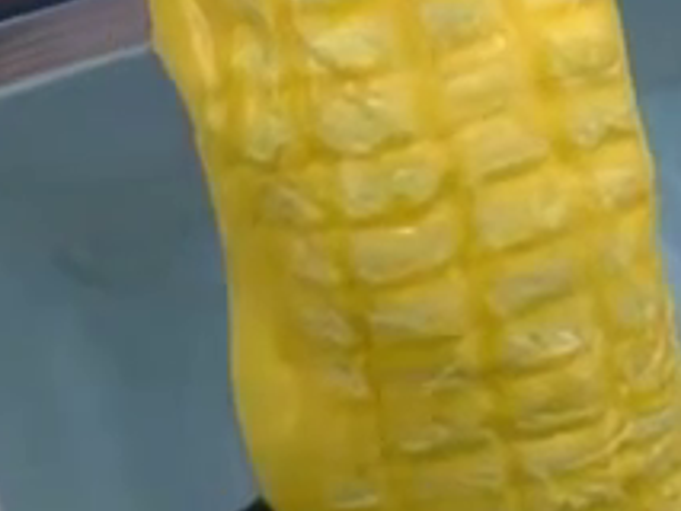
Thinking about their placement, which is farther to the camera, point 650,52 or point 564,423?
point 650,52

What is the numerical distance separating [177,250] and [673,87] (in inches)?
4.73

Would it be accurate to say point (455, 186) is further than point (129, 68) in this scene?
No

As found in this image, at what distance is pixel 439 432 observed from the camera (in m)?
0.081

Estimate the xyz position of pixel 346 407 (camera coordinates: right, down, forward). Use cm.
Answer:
(0.1, 1.2, 8.2)

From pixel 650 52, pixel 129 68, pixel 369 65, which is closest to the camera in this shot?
pixel 369 65

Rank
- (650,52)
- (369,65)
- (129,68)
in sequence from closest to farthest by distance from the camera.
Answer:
(369,65) → (129,68) → (650,52)

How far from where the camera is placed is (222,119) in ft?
0.263

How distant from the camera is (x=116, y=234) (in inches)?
8.78

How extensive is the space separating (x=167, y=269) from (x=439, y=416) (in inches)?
6.41

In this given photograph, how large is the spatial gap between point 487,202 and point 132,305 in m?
0.167

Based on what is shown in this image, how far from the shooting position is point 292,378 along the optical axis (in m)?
0.083

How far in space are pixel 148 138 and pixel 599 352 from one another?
0.127 meters

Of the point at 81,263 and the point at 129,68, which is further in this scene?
the point at 81,263

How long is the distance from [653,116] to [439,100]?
0.180 meters

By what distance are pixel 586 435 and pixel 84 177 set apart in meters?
0.135

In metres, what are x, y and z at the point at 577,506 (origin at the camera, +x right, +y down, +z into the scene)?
(0.019, 0.020, 0.082)

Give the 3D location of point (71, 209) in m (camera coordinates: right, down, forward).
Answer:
(-0.052, -0.008, 0.205)

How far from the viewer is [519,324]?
0.260ft

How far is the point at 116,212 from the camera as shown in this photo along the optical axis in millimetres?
214

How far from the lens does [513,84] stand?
0.078 m

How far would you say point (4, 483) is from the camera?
0.183m

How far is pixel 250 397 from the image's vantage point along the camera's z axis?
0.284ft
